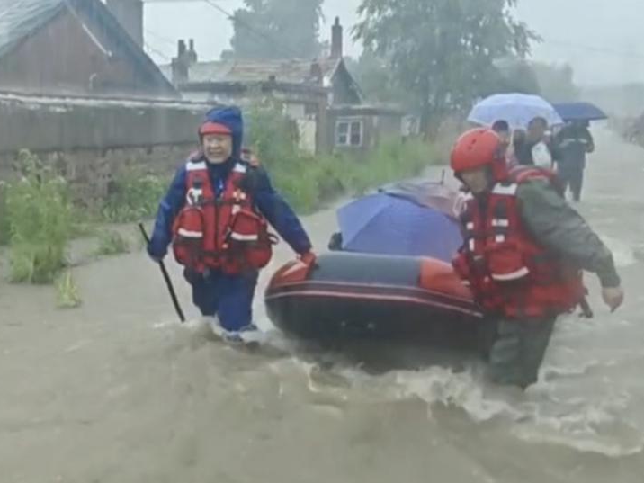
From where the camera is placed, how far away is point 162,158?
16.8 m

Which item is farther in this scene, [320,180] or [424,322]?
[320,180]

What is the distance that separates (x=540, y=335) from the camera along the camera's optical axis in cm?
525

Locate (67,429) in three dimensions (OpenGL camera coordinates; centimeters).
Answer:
(-128, -95, -533)

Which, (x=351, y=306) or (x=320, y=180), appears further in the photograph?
(x=320, y=180)

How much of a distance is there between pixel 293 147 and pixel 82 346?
13272mm

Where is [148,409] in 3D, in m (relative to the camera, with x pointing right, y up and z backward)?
(-0.92, -0.89, -5.62)

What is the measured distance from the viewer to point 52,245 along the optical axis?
10127 millimetres

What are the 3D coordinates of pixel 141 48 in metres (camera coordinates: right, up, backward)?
(-4.01, 4.30, -23.62)

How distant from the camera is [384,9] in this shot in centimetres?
4656

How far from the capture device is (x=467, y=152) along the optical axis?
5.02 m

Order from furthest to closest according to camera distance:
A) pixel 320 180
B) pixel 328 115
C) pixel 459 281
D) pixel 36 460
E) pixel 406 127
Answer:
1. pixel 406 127
2. pixel 328 115
3. pixel 320 180
4. pixel 459 281
5. pixel 36 460

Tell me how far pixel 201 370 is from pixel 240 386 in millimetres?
357

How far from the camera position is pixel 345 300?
19.5 ft

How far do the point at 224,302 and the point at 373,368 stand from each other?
958 millimetres

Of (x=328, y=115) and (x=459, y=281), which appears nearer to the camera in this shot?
(x=459, y=281)

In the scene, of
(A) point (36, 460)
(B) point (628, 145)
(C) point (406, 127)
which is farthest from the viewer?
(B) point (628, 145)

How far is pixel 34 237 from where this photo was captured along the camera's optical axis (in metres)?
10.2

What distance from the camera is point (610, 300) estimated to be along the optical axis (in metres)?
4.98

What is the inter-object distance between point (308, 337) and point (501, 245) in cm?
161

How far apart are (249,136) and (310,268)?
12551mm

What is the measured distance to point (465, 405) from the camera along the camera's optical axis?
5730 mm

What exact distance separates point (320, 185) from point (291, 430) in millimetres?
13896
